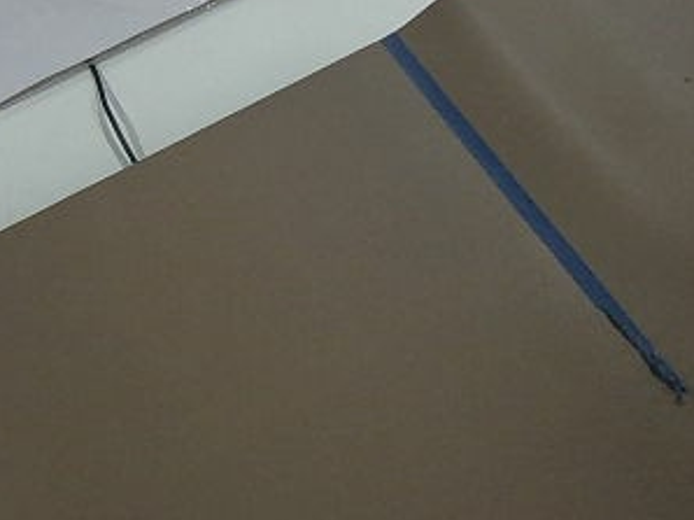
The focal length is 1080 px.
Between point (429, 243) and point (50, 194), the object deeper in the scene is point (50, 194).
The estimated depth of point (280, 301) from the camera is 53.4 cm.
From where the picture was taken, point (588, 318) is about 52.3 cm away.
